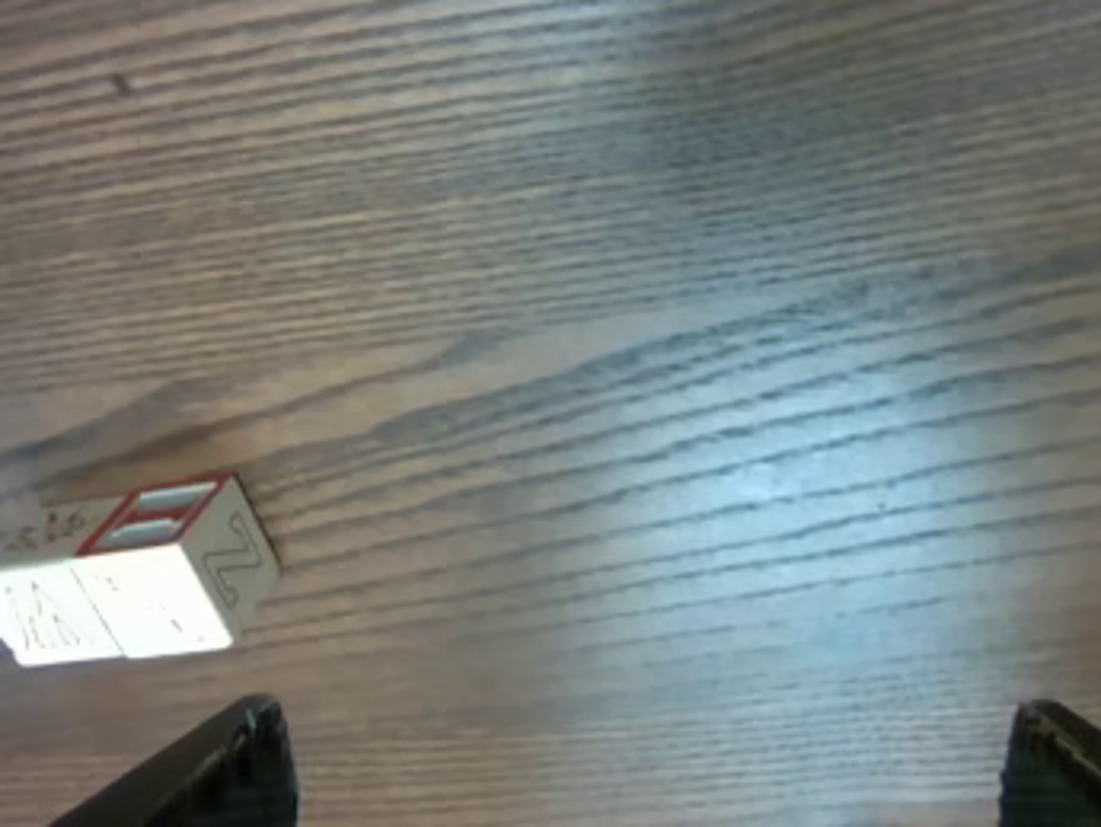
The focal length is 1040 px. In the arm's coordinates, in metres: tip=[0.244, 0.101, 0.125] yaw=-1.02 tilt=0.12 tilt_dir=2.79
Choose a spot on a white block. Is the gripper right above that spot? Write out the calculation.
White block: at (135, 576)
Where the gripper would land: (709, 231)
Error right in the picture ≈ -0.128 m
Error up in the picture ≈ -0.077 m
Picture right, in the arm's axes = (cos(yaw), sin(yaw)) = (cos(-1.02), sin(-1.02)) = (0.523, -0.852)
Picture up, in the arm's axes = (-sin(yaw), cos(yaw)) = (0.852, 0.523)
Move = error right × picture right + error up × picture up = -0.128 × (0.523, -0.852) + (-0.077) × (0.852, 0.523) = (-0.133, 0.069) m
Target = tip + move = (0.244, 0.101) + (-0.133, 0.069) = (0.111, 0.170) m
Length of the move = √((-0.133)² + 0.069²) = 0.150 m
Lined up (within 0.02 m)? 0.150 ≥ 0.02, so no
